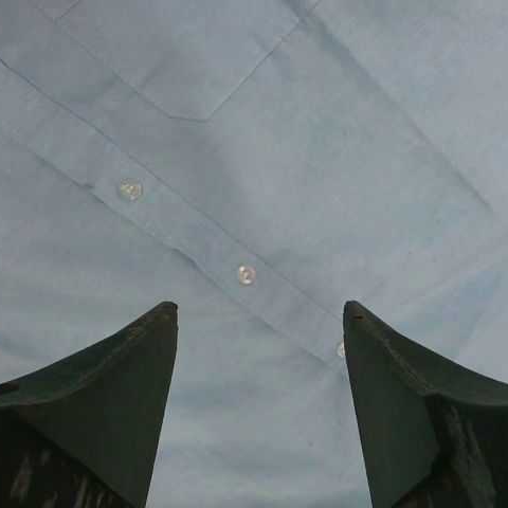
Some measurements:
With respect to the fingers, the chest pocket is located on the left.
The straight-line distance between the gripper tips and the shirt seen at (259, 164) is 12 centimetres.
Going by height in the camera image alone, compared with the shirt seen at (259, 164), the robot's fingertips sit lower.
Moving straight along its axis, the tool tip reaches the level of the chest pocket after 14 centimetres.
